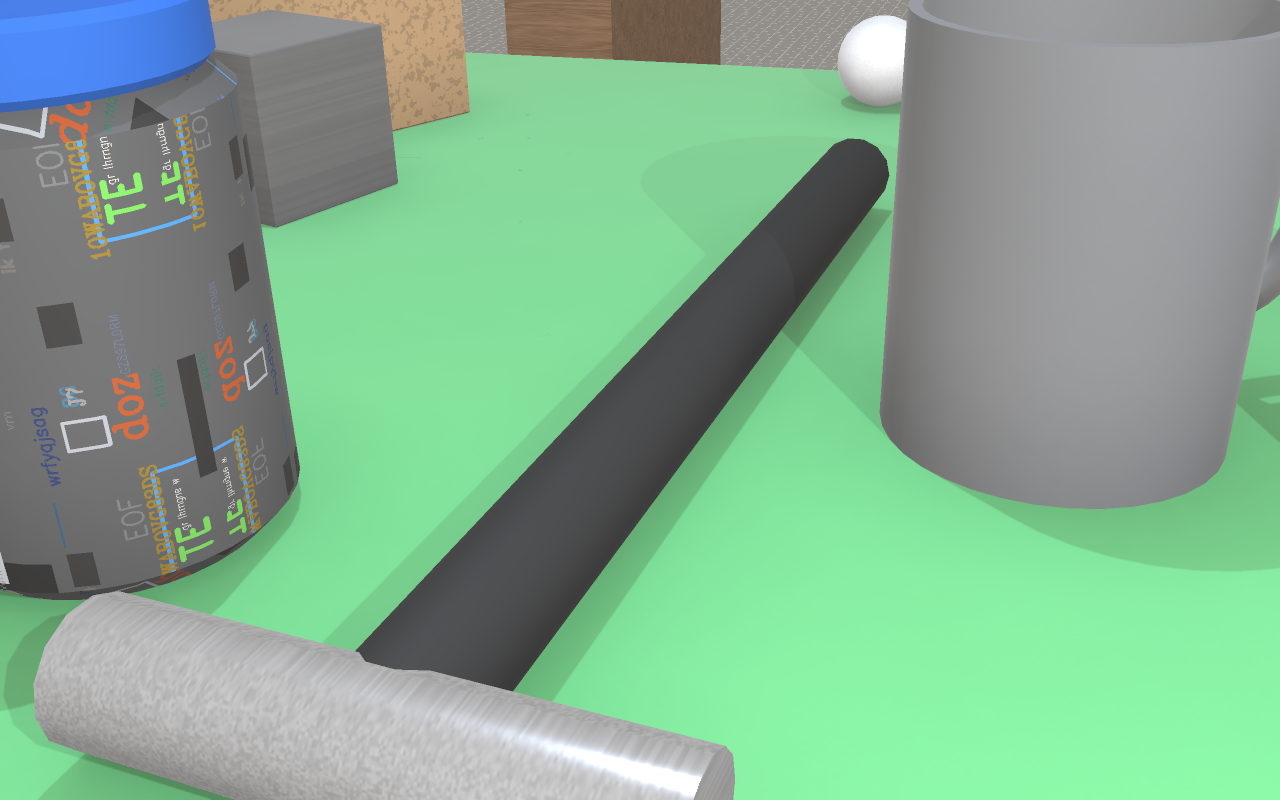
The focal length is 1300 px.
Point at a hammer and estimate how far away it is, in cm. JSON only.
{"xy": [472, 605], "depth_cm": 21.7}
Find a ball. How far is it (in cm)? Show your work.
Pixel: (874, 60)
Edge pixels: (867, 103), (874, 16)
Size in pixels = √((874 - 867)² + (103 - 16)²) = 87 px
True size ≈ 3.8 cm
Depth = focal length · true size / size in pixels = 1300 · 3.8 / 87 = 56.8 cm
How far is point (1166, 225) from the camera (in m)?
0.256
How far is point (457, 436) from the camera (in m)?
0.322
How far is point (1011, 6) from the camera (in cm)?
31.2
